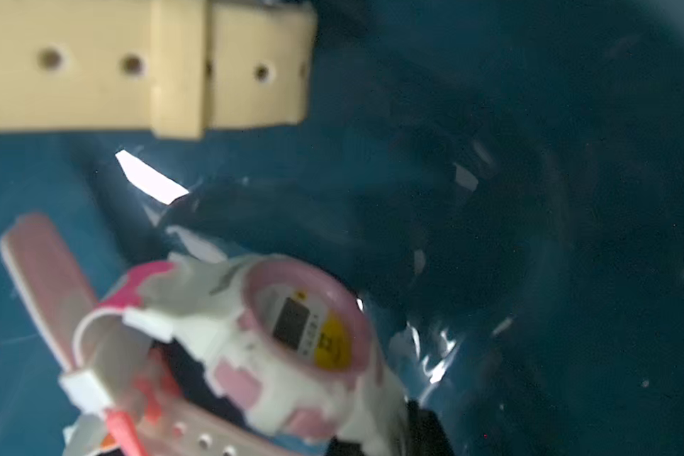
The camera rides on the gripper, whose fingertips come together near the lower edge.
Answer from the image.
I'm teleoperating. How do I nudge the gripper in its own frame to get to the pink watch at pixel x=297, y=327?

Left by 1.5 cm, up by 2.8 cm and back by 0.0 cm

